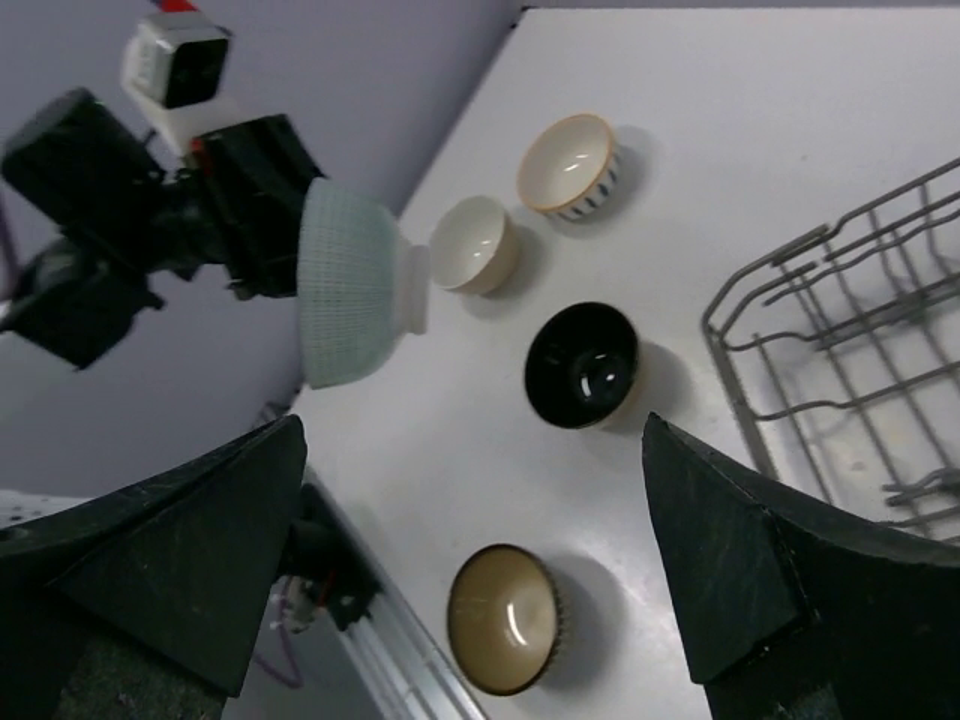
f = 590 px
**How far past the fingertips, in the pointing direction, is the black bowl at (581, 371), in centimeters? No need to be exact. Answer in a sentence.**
The approach-axis offset between the TCP and the black bowl at (581, 371) is 26 cm.

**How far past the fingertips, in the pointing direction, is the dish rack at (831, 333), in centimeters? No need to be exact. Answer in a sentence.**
The approach-axis offset between the TCP and the dish rack at (831, 333) is 21 cm.

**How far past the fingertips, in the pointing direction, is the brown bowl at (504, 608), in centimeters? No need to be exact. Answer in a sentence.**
The approach-axis offset between the TCP and the brown bowl at (504, 608) is 8 cm.

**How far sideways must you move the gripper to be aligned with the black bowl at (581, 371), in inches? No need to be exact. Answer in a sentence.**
In the left-right direction, the black bowl at (581, 371) is displaced from the claw by 3 in right.

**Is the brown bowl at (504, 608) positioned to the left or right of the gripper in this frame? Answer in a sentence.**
With the gripper as reference, the brown bowl at (504, 608) sits to the right.

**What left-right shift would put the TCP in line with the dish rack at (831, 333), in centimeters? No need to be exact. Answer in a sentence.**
The side offset from the fingertips to the dish rack at (831, 333) works out to 26 cm right.

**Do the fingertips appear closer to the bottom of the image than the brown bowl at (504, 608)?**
No.

